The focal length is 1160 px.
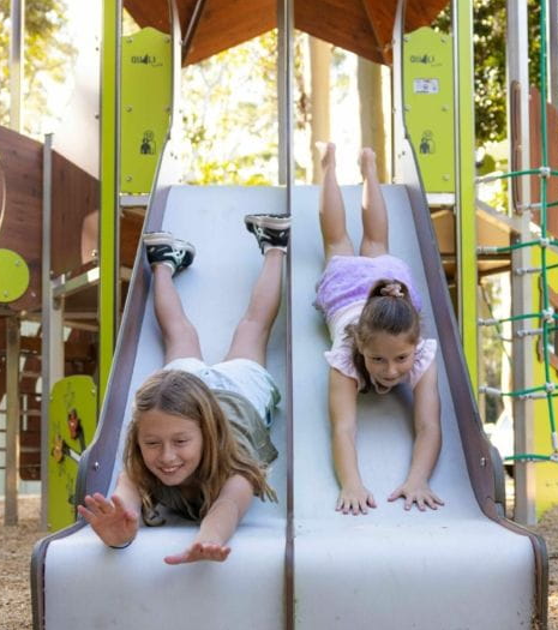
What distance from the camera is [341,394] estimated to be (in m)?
3.65

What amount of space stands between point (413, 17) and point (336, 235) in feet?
13.8

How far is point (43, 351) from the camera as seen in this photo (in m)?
6.18

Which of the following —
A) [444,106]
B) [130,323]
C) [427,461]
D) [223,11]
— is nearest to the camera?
[427,461]

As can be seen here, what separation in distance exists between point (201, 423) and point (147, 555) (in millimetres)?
367

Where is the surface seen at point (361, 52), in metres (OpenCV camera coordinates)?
(0.65, -2.05, 9.01)

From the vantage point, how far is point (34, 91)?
2168 centimetres

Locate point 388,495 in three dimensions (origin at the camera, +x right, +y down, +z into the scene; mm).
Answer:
(317, 522, 3363)

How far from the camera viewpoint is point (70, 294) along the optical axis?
657 cm

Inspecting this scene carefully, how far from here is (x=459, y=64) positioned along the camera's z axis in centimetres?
506

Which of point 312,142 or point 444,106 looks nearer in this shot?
point 444,106

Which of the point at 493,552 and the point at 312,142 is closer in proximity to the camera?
the point at 493,552

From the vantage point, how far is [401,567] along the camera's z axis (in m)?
2.77

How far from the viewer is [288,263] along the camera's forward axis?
4147 millimetres

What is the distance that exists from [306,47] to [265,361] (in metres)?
9.82

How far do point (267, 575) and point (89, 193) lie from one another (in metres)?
3.80

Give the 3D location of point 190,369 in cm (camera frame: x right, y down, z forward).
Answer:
(-28, 17, 362)

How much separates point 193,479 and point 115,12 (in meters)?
2.76

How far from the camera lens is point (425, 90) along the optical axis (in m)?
5.43

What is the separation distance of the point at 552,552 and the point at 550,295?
2.11 metres

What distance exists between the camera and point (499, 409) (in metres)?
29.6

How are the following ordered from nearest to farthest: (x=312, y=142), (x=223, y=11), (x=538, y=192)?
(x=538, y=192)
(x=223, y=11)
(x=312, y=142)

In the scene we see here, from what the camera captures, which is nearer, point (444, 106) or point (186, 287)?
point (186, 287)
